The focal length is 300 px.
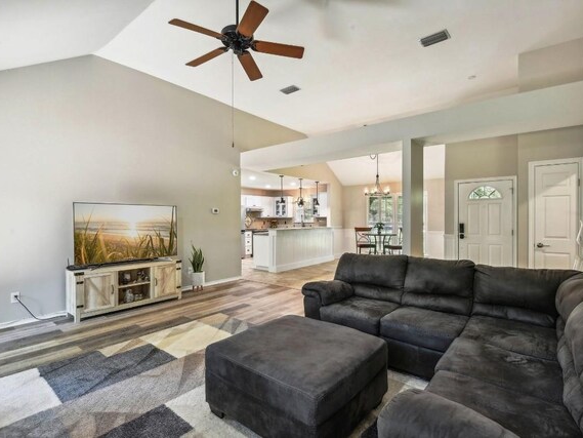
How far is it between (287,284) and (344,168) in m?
4.86

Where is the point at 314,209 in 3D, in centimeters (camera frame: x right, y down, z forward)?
(81, -34, 1105)

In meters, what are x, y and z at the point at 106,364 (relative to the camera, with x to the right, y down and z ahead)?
(-1.65, 1.30, 2.64)

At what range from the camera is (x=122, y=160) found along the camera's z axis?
14.9 ft

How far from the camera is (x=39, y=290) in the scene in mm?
3812

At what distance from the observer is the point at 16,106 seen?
3.61 meters

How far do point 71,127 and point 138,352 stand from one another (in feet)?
10.4

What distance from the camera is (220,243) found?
5.94m

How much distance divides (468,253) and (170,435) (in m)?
5.62

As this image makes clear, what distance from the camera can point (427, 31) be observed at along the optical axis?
3686 mm

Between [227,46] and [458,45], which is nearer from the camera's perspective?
[227,46]

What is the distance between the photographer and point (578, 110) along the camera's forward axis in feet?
11.0

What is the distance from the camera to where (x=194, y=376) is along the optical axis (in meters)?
2.46

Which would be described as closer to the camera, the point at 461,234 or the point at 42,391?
the point at 42,391

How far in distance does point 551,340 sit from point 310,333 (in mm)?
1631

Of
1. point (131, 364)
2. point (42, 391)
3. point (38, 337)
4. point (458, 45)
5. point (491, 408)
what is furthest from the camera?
point (458, 45)

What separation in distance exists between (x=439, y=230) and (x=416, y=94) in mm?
4425

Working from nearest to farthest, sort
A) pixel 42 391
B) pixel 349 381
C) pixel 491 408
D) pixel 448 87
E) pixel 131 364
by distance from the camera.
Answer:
1. pixel 491 408
2. pixel 349 381
3. pixel 42 391
4. pixel 131 364
5. pixel 448 87

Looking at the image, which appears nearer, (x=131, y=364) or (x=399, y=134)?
(x=131, y=364)

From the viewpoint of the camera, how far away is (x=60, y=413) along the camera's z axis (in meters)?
1.98

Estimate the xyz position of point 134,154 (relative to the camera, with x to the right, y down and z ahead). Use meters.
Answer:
(-2.48, -1.02, 4.69)

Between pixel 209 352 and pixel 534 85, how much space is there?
537cm

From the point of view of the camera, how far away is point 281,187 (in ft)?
35.8
